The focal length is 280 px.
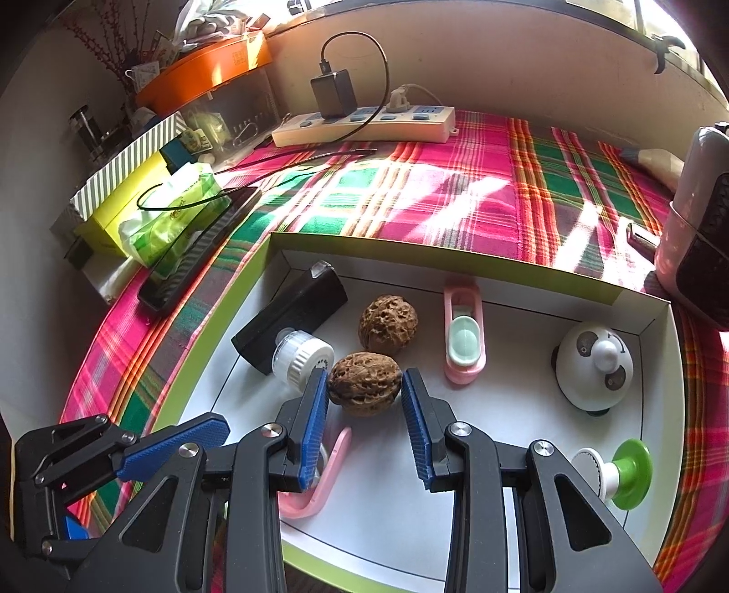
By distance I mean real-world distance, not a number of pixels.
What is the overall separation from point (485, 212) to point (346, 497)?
201 mm

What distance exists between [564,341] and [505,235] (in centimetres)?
8.9

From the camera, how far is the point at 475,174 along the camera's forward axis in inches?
8.51

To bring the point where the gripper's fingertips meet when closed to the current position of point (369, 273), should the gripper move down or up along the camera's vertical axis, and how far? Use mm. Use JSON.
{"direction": "up", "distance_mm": 56}

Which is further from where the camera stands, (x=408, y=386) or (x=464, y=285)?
(x=464, y=285)

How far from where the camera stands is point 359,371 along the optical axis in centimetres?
10.9

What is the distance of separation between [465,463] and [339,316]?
0.360 ft

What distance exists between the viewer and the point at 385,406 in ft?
0.368

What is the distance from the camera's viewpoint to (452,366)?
110 mm

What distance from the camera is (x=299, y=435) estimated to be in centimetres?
7.6

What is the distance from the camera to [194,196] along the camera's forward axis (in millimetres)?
255

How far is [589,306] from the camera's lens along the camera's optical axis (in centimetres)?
10.7

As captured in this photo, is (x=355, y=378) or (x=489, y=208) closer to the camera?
(x=355, y=378)

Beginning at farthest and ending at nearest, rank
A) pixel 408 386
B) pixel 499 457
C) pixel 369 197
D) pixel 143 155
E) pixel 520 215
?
1. pixel 143 155
2. pixel 369 197
3. pixel 520 215
4. pixel 408 386
5. pixel 499 457

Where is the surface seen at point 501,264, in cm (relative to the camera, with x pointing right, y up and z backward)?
(6.5, 1.9, -11.9)

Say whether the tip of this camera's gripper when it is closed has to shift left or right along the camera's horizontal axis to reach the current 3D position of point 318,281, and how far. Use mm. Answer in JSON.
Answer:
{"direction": "left", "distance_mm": 23}

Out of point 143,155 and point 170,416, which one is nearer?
point 170,416

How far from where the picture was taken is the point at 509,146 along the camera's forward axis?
0.244 metres

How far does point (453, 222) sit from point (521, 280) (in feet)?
0.267

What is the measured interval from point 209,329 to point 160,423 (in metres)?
0.058

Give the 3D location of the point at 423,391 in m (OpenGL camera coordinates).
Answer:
(0.022, -0.032, -0.099)

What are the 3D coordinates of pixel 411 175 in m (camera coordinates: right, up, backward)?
(0.043, 0.116, -0.229)

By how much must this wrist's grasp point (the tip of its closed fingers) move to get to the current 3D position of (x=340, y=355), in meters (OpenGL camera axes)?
(-0.013, 0.011, -0.016)

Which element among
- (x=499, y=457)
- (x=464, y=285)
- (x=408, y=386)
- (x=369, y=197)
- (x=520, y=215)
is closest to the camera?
(x=499, y=457)

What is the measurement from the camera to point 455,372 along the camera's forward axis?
0.362 feet

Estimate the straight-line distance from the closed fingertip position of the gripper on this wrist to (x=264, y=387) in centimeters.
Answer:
5.7
